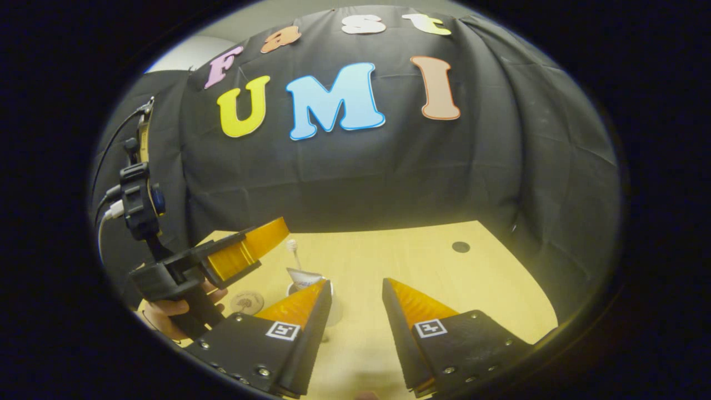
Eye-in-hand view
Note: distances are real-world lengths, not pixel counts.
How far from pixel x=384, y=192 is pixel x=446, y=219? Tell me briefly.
roughly 27.5 centimetres
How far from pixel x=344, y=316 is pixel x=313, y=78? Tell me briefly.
roughly 84.3 centimetres
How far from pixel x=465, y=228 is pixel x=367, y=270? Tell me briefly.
roughly 34.8 centimetres
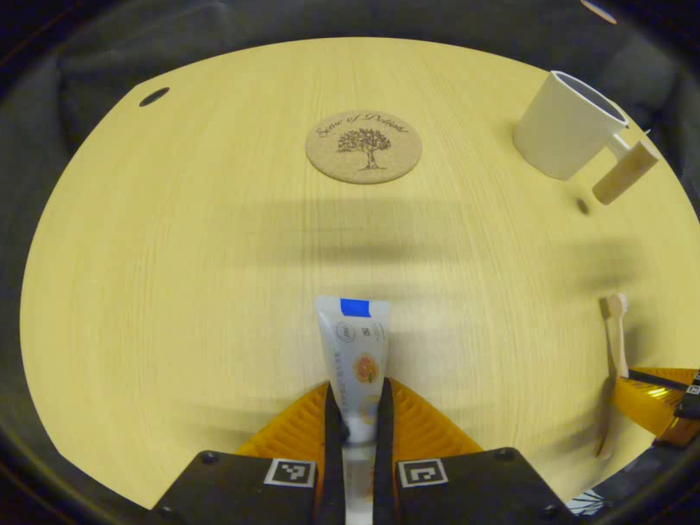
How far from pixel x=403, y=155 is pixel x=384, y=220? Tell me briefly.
roughly 7.1 centimetres
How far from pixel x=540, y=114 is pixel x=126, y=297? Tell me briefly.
roughly 40.1 centimetres
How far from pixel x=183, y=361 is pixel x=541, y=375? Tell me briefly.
roughly 25.5 centimetres
